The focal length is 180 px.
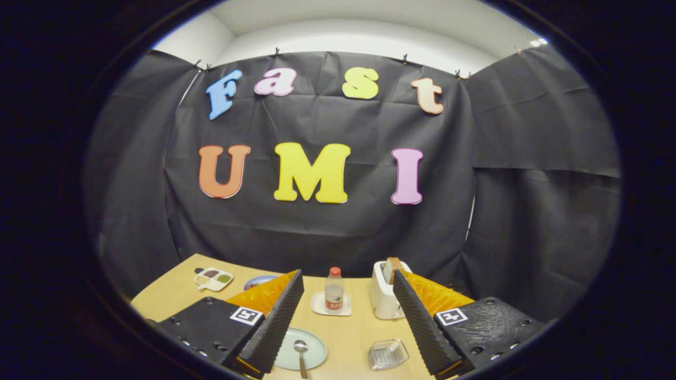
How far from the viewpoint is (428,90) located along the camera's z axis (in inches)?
31.72

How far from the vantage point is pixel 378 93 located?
2.714ft

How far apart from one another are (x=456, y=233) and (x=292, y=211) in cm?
84.9

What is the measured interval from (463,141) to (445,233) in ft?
1.906

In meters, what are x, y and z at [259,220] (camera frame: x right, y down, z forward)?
(-0.380, 0.166, 0.813)

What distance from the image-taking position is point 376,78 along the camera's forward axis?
82.2cm

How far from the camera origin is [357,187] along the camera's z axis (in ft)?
2.746

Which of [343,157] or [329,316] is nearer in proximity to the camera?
[329,316]

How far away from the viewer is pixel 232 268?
2.187ft

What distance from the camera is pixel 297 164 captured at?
826mm

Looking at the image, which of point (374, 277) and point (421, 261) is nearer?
point (374, 277)

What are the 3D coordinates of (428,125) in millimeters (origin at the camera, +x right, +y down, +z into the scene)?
(472, -398, 814)

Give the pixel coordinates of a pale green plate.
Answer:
(312, 347)

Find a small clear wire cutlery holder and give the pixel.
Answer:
(388,354)

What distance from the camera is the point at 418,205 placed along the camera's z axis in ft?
2.727

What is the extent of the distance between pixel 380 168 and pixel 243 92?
3.017 feet

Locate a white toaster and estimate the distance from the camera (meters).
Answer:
(385, 296), 0.409 meters

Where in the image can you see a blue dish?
[259,281]

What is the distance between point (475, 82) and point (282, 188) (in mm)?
1319

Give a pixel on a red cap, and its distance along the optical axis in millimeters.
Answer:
(335, 272), 439 millimeters

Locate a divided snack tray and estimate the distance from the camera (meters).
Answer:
[213,278], 0.521 meters

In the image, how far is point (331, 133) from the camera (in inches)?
32.58
